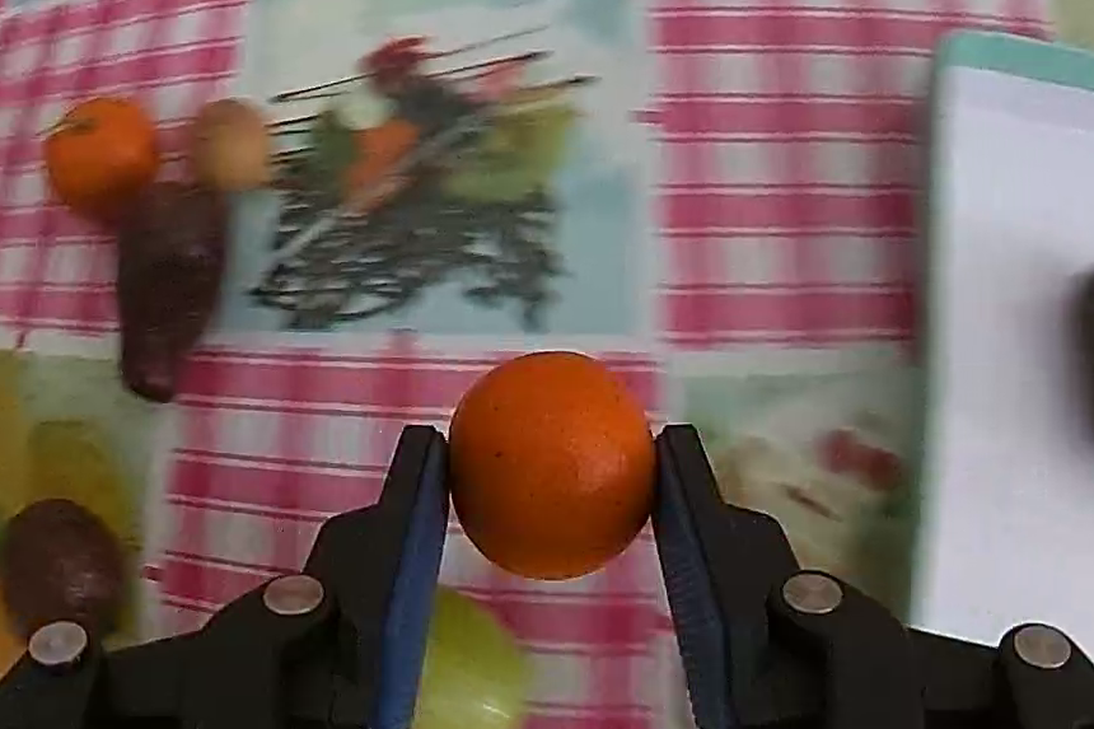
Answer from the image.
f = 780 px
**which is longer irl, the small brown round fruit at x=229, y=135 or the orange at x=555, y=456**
orange

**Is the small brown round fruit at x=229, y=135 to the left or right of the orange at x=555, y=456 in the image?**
left

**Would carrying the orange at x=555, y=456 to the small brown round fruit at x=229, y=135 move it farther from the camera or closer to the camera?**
farther

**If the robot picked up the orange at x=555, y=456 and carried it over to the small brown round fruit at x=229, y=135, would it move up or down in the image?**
up

